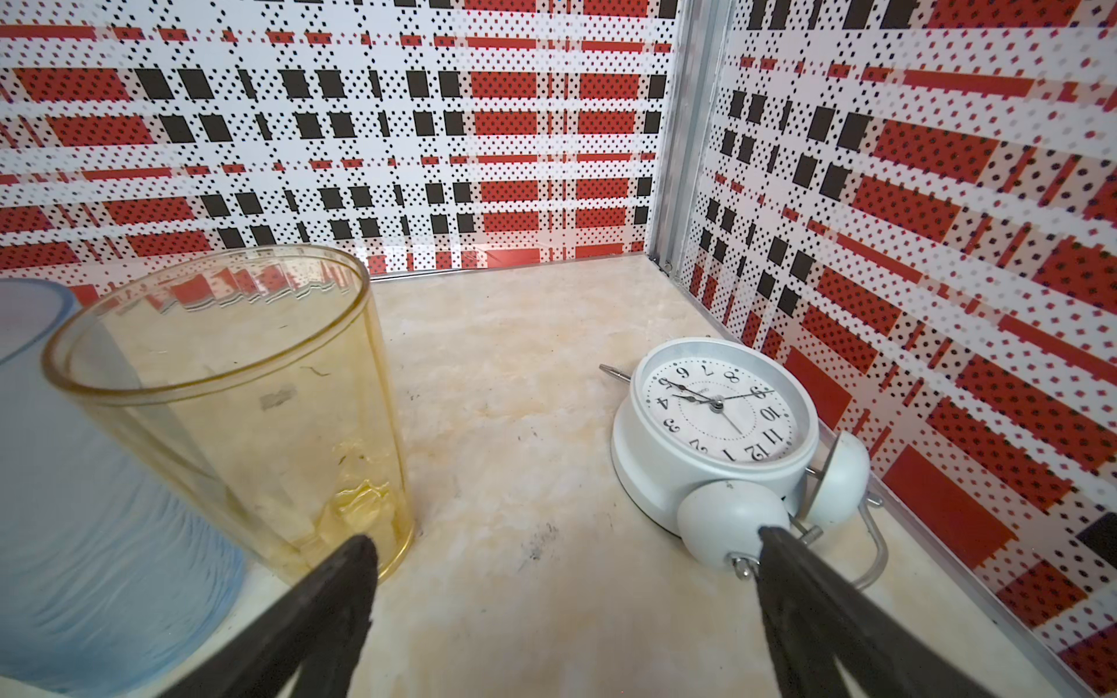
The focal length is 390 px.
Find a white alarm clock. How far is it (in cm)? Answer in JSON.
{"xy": [715, 425], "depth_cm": 22.4}
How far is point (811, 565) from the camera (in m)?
0.079
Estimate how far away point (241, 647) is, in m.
0.063
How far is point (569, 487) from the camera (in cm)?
24.4
